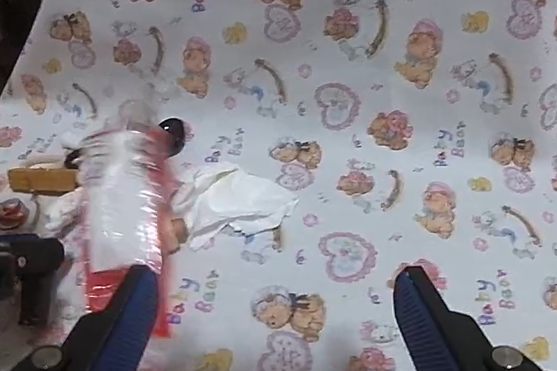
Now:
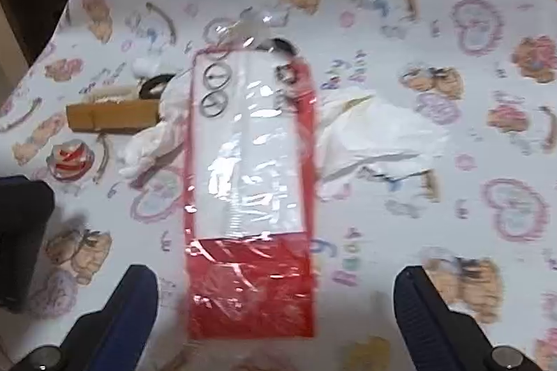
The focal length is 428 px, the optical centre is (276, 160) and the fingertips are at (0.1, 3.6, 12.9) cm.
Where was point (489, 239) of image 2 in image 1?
[320, 280]
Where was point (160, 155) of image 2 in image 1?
[76, 214]
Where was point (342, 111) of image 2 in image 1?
[213, 181]
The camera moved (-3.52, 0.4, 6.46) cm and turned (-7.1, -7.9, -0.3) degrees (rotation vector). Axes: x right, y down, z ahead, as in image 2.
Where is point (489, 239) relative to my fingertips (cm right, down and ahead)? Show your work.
Match in image 1: (320, 280)
Lens distortion: too large to triangulate
Depth ≈ 16.3 cm
Right of the camera ≈ 9.0 cm
Down from the camera ≈ 3.3 cm
From the fingertips = (right, down, depth) - fingertips = (9.0, 3.3, 16.3) - (0.1, 3.6, 12.9) = (8.9, -0.3, 3.4) cm
Is that point where the fingertips would close? no
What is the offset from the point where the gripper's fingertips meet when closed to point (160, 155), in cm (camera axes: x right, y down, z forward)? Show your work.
Match in image 1: (76, 214)
Lens distortion: too large to triangulate
Depth ≈ 20.9 cm
Right of the camera = (x - centre x) × depth / focal length = (160 - 276) × 20.9 / 428 = -5.7 cm
Down from the camera = (y - centre y) × depth / focal length = (155 - 160) × 20.9 / 428 = -0.2 cm
From the fingertips = (right, down, depth) - fingertips = (-5.7, -0.2, 20.9) - (0.1, 3.6, 12.9) = (-5.8, -3.8, 8.0) cm
Is that point where the fingertips would close? no
